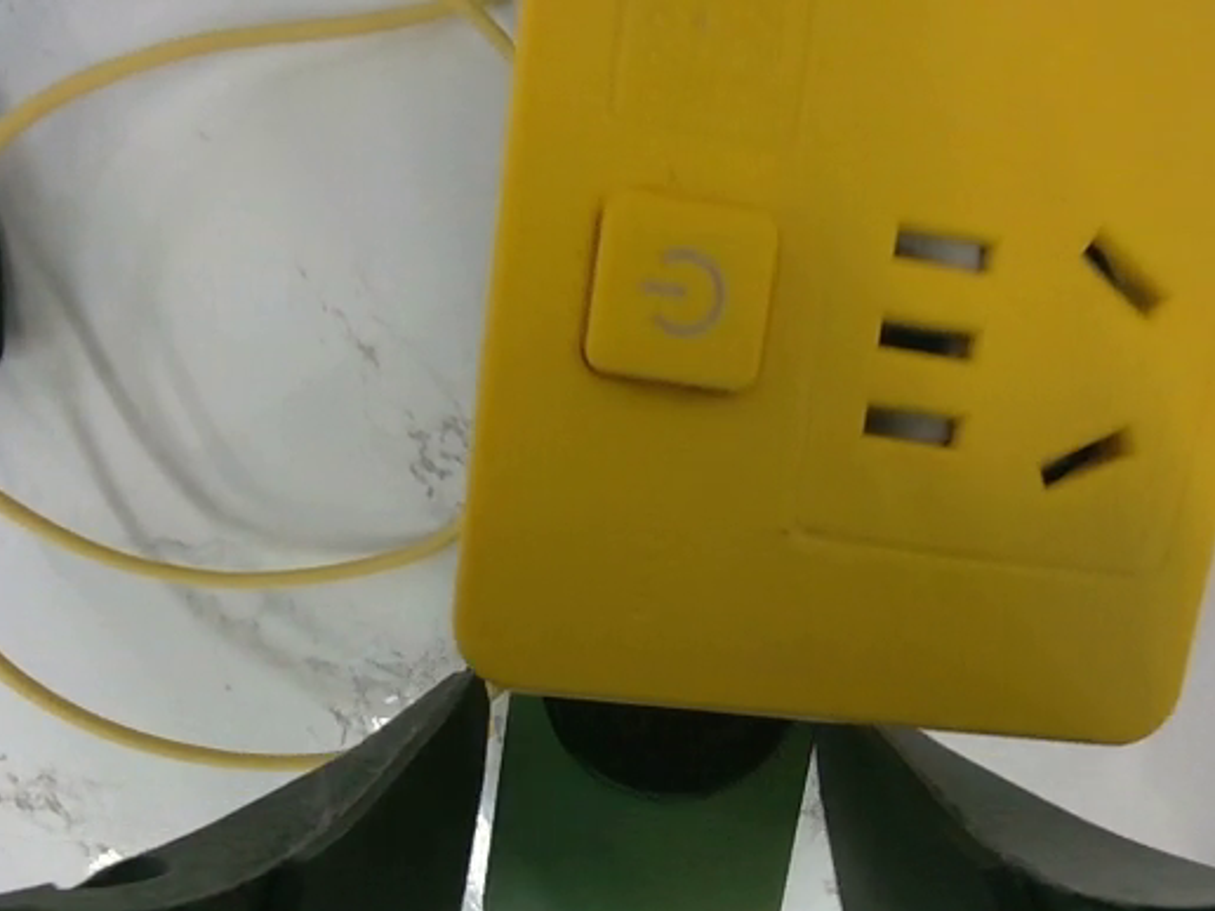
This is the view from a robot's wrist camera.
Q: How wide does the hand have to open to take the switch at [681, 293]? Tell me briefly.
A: Edge to edge, the switch at [681, 293] spans 12 mm.
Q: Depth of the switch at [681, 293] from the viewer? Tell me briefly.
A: The camera is separated from the switch at [681, 293] by 62 mm.
